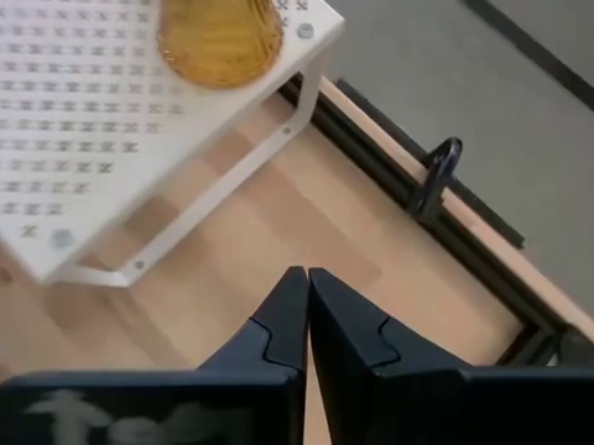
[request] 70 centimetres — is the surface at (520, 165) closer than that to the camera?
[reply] Nope.
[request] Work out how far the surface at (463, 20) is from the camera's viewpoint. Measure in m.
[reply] About 1.470 metres.
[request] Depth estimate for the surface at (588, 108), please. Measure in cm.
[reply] About 145.1 centimetres.
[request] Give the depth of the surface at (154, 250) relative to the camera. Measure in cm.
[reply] About 32.7 centimetres.
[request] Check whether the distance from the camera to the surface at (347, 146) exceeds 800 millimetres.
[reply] Nope.
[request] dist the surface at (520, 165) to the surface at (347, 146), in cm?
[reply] About 123.5 centimetres.
